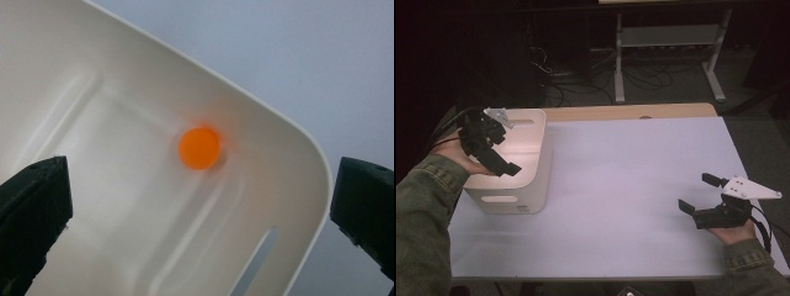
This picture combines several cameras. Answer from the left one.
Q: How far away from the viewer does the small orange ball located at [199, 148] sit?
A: Approximately 25.3 centimeters.
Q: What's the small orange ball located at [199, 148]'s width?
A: Approximately 3.8 centimeters.
